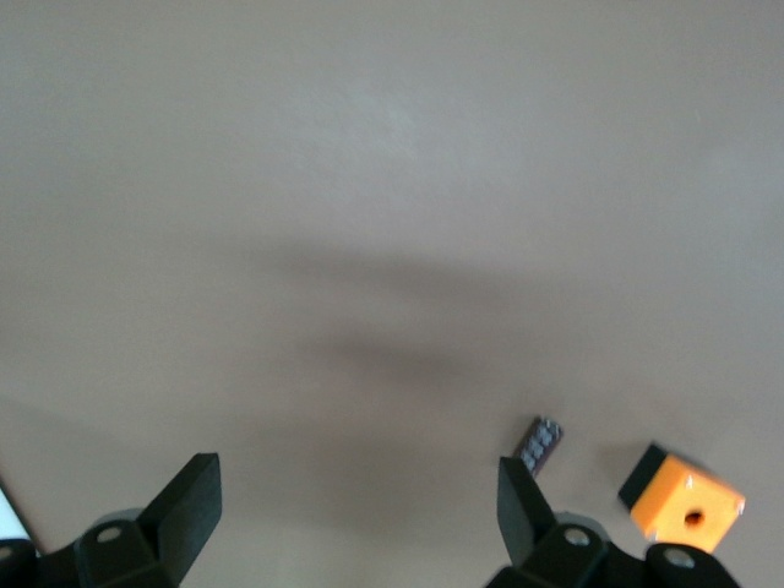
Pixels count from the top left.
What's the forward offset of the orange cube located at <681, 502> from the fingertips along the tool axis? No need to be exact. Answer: About 28cm.
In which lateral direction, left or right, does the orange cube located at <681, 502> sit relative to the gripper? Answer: Right, that's it.
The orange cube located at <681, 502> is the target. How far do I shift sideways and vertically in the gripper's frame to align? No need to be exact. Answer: Move the gripper 30cm right and 18cm down.
